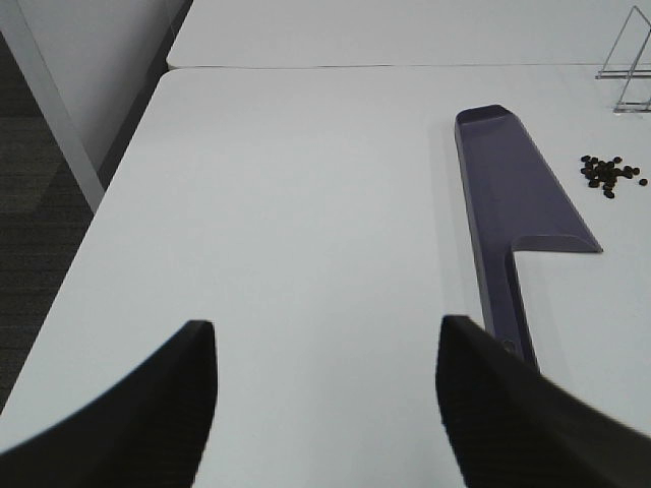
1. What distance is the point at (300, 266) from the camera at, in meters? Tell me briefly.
The distance from the camera to the point at (300, 266) is 0.460 m.
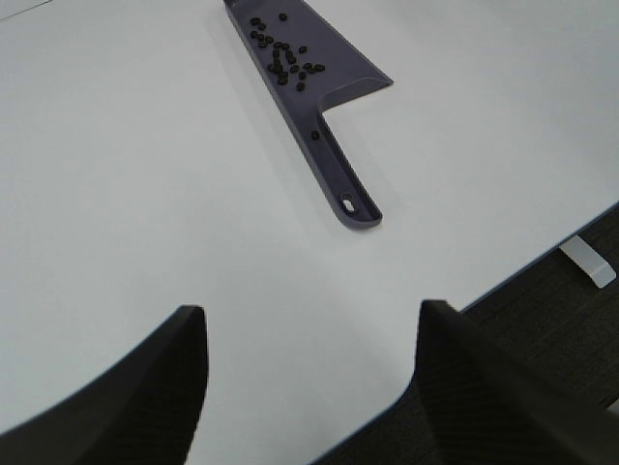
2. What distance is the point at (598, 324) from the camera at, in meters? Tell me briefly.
The distance from the camera to the point at (598, 324) is 1.108 m.
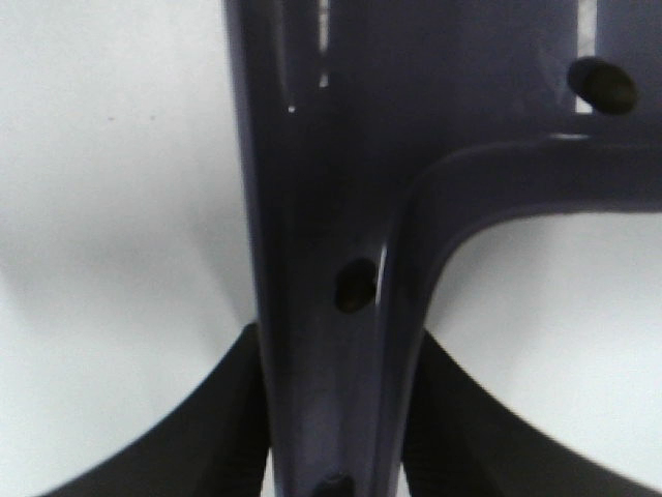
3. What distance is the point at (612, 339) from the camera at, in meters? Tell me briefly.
The distance from the camera to the point at (612, 339) is 0.125 m.
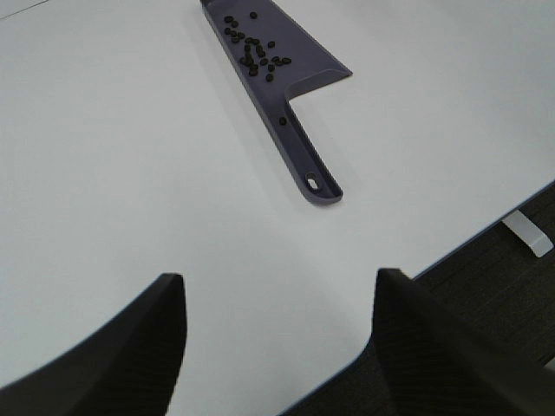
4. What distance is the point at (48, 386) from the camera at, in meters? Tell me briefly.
The distance from the camera to the point at (48, 386) is 0.067 m.
